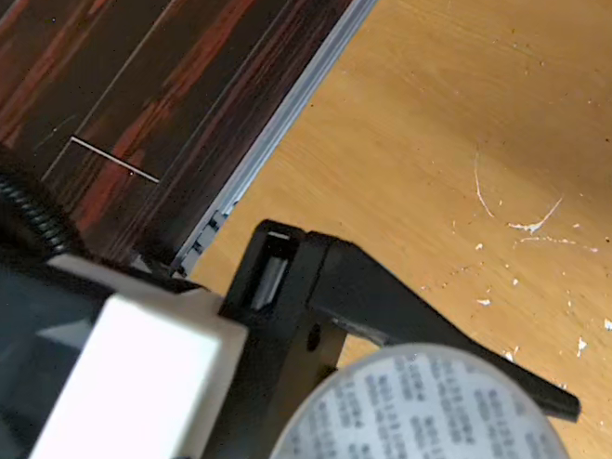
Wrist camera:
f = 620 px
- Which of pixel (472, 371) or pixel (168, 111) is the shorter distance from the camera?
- Pixel (472, 371).
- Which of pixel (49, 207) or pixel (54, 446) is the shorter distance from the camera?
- Pixel (54, 446).
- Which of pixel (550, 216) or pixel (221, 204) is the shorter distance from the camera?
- Pixel (550, 216).
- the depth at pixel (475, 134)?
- Approx. 57.4 cm.
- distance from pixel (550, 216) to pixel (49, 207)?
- Approx. 41.9 cm.
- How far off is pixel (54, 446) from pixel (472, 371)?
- Approx. 6.7 cm.
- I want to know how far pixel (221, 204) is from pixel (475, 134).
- Approx. 34.3 cm.
